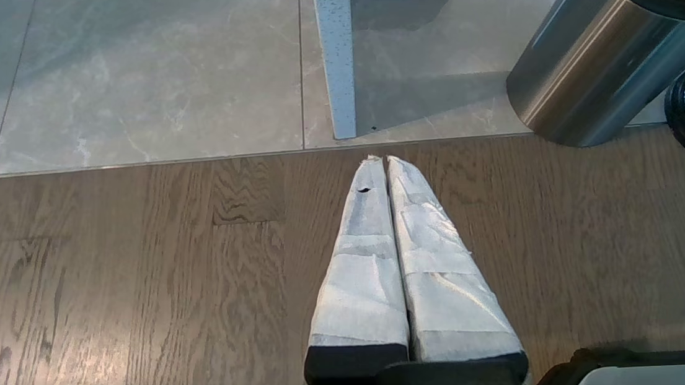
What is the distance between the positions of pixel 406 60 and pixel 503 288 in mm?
494

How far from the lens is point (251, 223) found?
0.737 meters

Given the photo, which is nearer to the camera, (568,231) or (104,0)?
(568,231)

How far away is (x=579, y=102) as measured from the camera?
66.1 cm

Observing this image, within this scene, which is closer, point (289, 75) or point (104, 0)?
point (289, 75)

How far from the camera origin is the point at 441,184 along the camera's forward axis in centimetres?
75.1

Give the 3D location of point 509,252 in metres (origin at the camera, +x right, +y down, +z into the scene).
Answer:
(0.294, 0.107, 0.703)

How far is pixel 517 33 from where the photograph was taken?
86.7 cm

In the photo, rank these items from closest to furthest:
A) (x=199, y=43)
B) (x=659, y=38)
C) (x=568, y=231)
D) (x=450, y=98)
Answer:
(x=659, y=38)
(x=568, y=231)
(x=450, y=98)
(x=199, y=43)

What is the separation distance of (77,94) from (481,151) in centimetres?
84.2

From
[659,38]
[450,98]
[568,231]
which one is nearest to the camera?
[659,38]

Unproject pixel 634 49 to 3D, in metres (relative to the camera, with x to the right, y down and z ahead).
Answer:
(0.398, -0.195, 0.540)

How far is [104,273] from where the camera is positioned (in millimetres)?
717

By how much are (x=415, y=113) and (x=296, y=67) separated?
273mm

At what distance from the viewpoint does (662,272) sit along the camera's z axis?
2.229 feet

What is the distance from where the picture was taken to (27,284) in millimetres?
717

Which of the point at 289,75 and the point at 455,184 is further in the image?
the point at 289,75

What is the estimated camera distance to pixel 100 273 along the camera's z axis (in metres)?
0.717

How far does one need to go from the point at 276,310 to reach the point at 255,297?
0.044 m

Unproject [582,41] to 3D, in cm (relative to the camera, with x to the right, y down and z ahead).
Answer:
(35.2, -22.2, 58.2)

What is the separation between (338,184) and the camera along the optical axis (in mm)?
761

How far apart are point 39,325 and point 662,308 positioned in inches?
41.45

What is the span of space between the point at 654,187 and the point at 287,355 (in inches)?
28.53
